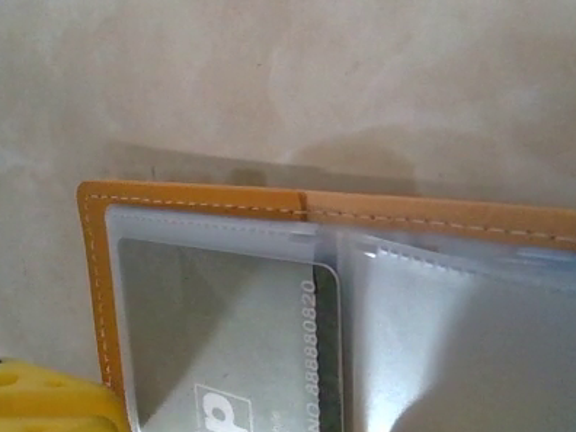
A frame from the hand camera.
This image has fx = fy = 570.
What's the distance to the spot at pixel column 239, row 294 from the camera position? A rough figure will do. That's 10cm.
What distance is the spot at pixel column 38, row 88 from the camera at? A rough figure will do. The camera is 15cm from the spot at pixel column 38, row 88.
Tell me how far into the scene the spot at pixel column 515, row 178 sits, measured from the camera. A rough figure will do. Roughly 8cm.
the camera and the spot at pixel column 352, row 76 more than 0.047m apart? Yes
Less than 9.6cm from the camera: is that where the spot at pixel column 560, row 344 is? Yes
